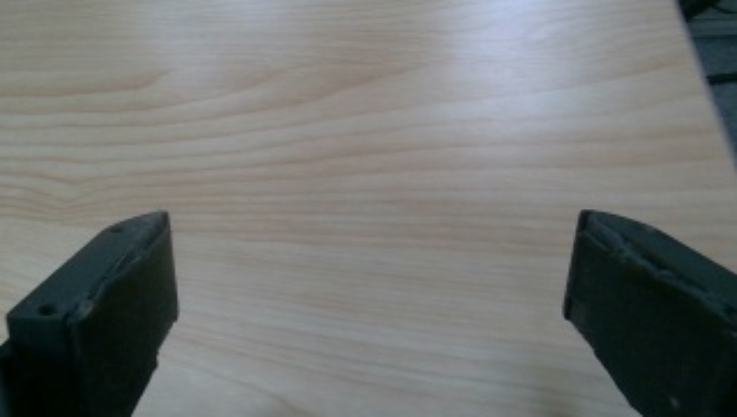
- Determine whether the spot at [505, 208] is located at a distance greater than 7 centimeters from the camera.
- yes
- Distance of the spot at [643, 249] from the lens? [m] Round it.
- That's 0.08 meters.
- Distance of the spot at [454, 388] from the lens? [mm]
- Close to 117 millimeters.
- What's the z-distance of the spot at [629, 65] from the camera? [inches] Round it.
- Roughly 7 inches from the viewpoint.
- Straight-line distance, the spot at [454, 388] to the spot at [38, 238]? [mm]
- 141 millimeters or so.
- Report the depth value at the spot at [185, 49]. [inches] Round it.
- The camera is 9 inches from the spot at [185, 49].
